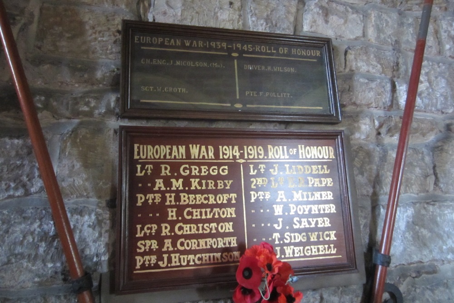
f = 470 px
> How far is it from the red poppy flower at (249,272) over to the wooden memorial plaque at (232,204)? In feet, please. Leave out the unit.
0.8
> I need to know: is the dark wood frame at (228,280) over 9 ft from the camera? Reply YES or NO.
NO.
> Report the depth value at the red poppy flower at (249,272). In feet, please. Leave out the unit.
3.9
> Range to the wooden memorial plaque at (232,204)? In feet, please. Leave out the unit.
4.5
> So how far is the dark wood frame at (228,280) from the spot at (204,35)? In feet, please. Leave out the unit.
2.5
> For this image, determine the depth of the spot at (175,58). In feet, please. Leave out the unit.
4.8
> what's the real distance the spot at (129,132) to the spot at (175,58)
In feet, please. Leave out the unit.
1.0
